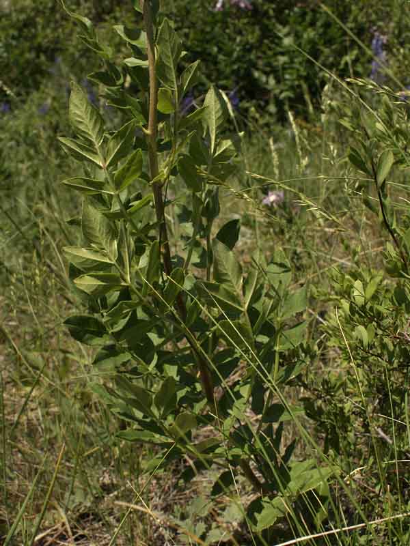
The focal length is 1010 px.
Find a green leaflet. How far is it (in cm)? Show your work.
Position in the image: (168, 55)
Edges: (167, 19), (169, 88)
Apparent span = sqrt((169 - 167)**2 + (88 - 19)**2) = 69 px
Actual span ~ 6.0 cm
Distance from the camera = focal length * actual span / apparent span = 1010 * 6.0 / 69 = 87.8 cm
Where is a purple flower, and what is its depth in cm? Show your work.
Position in the image: (378, 57)
Edges: (377, 82), (379, 33)
Apparent span = sqrt((379 - 377)**2 + (82 - 33)**2) = 49 px
Actual span ~ 9.8 cm
Distance from the camera = focal length * actual span / apparent span = 1010 * 9.8 / 49 = 202.0 cm
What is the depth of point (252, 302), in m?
0.930
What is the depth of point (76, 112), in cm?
88.6
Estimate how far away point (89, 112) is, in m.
0.887
